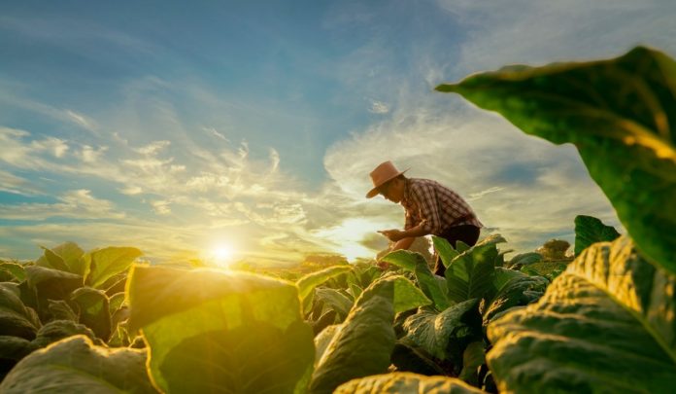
Q1. What is the distance between the plaid shirt at (435, 206) and the farmer at (424, 210), measured point to point?
A1. 0.08 meters

Q2. From the camera, how far is the dark trousers?
A2. 4.42 meters

Q3. closest to cam between the plaid shirt and pixel (666, 73)?
A3. pixel (666, 73)

Q4. distance from the dark trousers at (455, 237) to pixel (579, 320)?
A4. 2.91 meters

Q5. Between pixel (607, 180) and the farmer, which is further from where the shot was taken?
A5. the farmer

